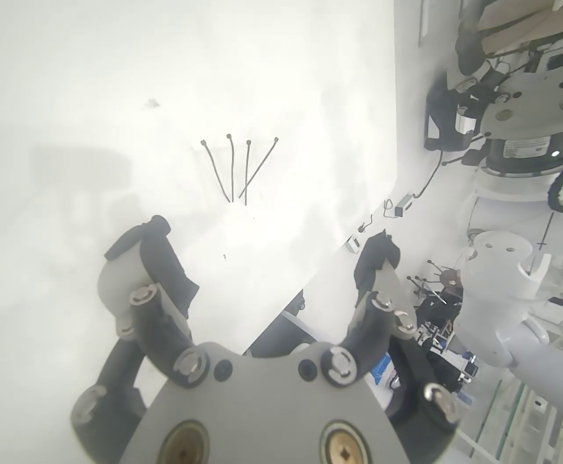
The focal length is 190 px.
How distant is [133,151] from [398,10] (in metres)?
2.00

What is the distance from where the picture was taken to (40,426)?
0.23 metres

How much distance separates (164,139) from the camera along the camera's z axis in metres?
0.22

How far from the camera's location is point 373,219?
6.328ft

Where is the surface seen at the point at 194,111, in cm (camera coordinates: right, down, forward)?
(-9.0, -13.9, 22.9)

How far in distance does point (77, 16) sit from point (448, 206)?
4.46 meters

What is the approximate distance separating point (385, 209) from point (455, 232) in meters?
3.40

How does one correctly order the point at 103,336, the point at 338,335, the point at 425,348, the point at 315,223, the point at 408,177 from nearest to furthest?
the point at 103,336 → the point at 315,223 → the point at 408,177 → the point at 338,335 → the point at 425,348

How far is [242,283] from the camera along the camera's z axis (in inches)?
13.48

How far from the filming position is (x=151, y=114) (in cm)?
20.8

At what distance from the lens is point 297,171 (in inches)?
13.56

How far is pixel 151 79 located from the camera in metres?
0.20

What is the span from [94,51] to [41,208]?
0.15 metres

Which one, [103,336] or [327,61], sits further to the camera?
[327,61]

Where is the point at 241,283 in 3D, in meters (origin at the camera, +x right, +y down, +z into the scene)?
(-0.052, 0.092, 0.341)

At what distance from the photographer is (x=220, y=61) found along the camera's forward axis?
0.23 m

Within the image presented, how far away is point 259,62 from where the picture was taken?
0.26 meters

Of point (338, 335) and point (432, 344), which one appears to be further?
point (432, 344)

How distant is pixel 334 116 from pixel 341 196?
0.16 meters

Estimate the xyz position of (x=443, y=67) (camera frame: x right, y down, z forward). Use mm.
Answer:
(1598, -1509, 1812)

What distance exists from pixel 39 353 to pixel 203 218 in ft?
0.72

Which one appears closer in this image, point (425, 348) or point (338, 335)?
point (338, 335)

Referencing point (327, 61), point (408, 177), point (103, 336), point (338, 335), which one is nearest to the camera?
point (103, 336)
